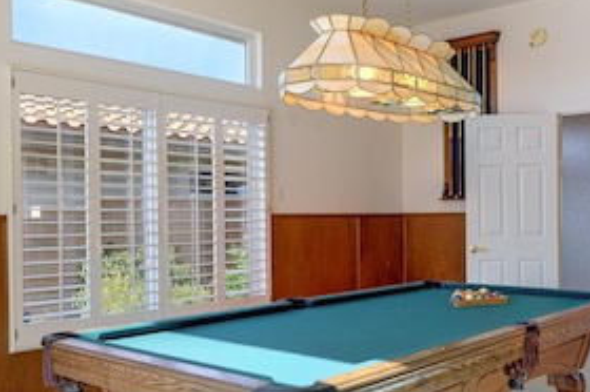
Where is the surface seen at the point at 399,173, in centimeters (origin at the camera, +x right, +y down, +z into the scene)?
(107, -22, 671)

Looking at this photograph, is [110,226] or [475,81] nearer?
[110,226]

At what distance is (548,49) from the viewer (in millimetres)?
5574

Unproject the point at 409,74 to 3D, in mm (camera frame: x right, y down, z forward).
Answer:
(466, -482, 2654)

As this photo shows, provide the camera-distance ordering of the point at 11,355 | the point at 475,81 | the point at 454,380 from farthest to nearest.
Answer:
the point at 475,81 > the point at 11,355 > the point at 454,380

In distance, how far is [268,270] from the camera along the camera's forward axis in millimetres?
5390

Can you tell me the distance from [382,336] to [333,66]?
3.43ft

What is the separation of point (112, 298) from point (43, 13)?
70.7 inches

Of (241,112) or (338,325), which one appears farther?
(241,112)

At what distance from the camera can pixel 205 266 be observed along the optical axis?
4977mm

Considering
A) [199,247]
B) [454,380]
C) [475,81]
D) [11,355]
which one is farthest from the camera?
[475,81]

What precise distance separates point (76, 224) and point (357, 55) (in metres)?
2.46

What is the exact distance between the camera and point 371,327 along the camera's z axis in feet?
9.06

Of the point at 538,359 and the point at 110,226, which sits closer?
the point at 538,359

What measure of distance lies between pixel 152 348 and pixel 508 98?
442cm

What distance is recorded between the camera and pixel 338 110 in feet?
10.3

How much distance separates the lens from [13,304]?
4117 mm

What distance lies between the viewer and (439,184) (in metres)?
6.42

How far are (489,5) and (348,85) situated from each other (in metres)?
3.85

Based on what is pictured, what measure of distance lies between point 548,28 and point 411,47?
130 inches

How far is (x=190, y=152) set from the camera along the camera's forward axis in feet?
16.1

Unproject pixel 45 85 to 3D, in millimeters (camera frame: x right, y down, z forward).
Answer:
(-1440, -648, 4267)

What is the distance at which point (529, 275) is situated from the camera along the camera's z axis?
5428mm
